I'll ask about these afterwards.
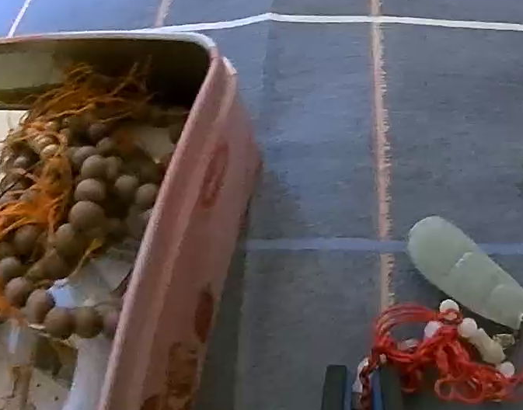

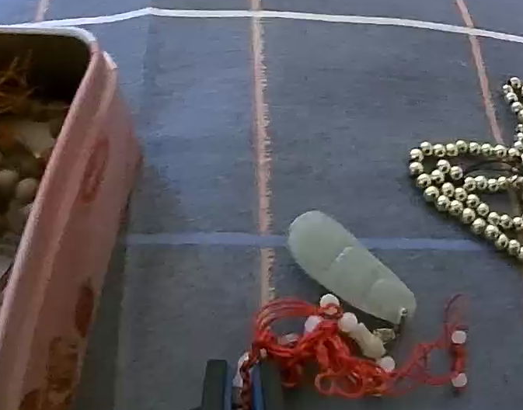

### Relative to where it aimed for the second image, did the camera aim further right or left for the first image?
left

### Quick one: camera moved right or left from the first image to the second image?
right

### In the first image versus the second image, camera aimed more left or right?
left

